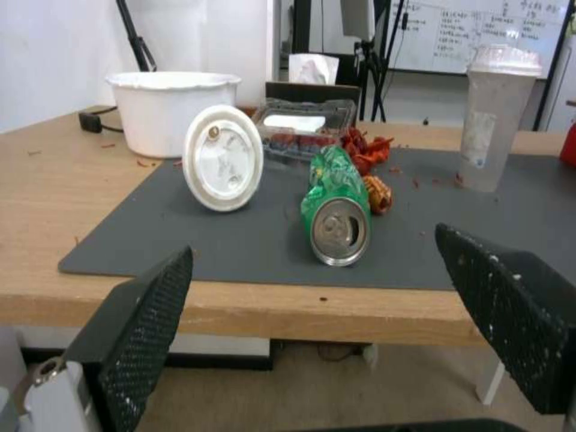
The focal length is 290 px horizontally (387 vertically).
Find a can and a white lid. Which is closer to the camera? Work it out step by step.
Can: at (335, 207), depth ~ 25.7 cm
White lid: at (222, 158), depth ~ 32.5 cm
Depths: 25.7 < 32.5
Closer to the camera: can
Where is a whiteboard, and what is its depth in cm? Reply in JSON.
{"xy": [444, 32], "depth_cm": 231.5}
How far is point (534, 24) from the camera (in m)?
2.301
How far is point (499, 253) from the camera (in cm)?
8.9
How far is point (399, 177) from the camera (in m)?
0.476
